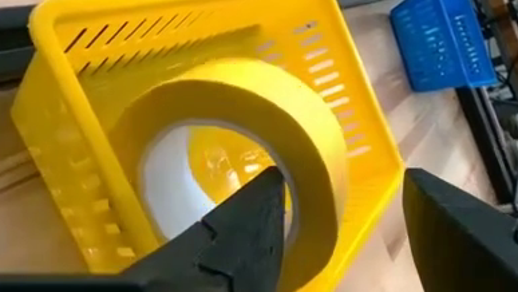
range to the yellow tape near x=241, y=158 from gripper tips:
4.1 in
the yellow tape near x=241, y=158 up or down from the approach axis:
down
